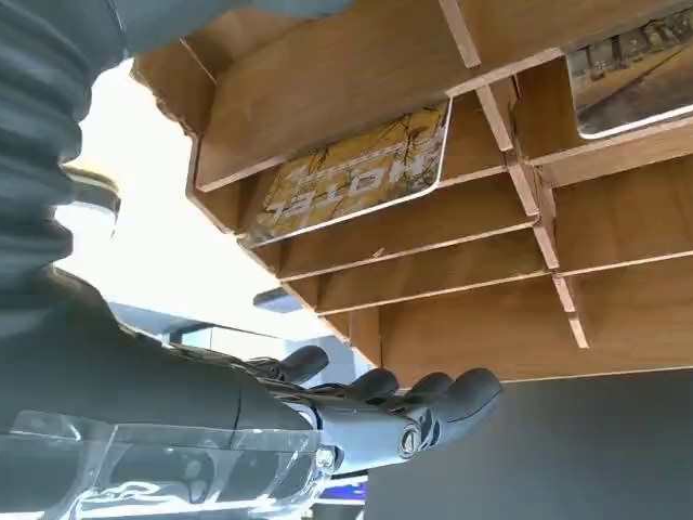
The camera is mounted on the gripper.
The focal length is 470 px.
1. Locate the yellow hotel card and estimate the distance from the camera (cm).
(361,179), 11.1 cm
2. Locate a rack with one point.
(687,291)
3. What is the distance between the camera and the surface at (485,94)?
About 11.5 cm from the camera.
